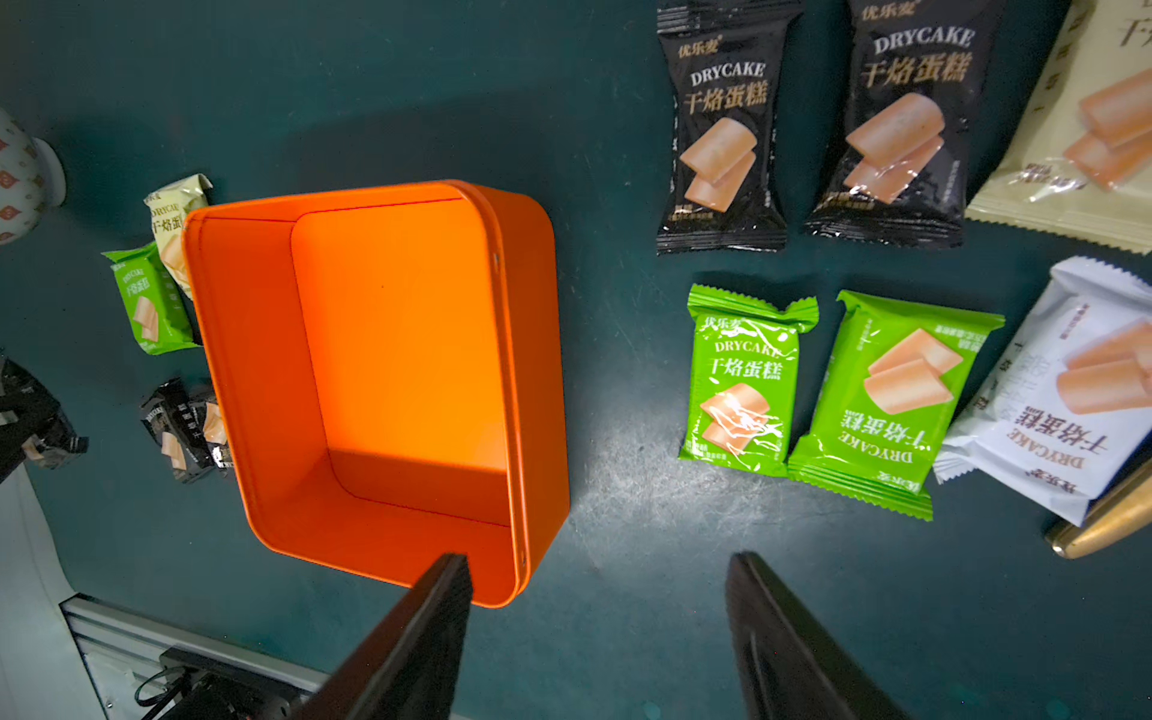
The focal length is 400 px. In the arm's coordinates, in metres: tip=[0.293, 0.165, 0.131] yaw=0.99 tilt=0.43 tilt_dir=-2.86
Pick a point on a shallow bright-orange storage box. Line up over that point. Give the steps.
Shallow bright-orange storage box: pixel (405, 348)
Where the gripper would land: (670, 415)
Error right in the picture ≈ -0.161 m
Error up in the picture ≈ 0.023 m
Picture right, in the arm's axes = (cos(yaw), sin(yaw)) = (cos(0.99), sin(0.99)) = (0.549, 0.836)
Picture up, in the arm's axes = (-sin(yaw), cos(yaw)) = (-0.836, 0.549)
Move = error right × picture right + error up × picture up = -0.161 × (0.549, 0.836) + 0.023 × (-0.836, 0.549) = (-0.108, -0.122) m
New position = tip + move = (0.293, 0.165) + (-0.108, -0.122) = (0.185, 0.043) m
Distance to move = √((-0.108)² + (-0.122)²) = 0.163 m
Already lined up (within 0.02 m)? 0.163 ≥ 0.02, so no
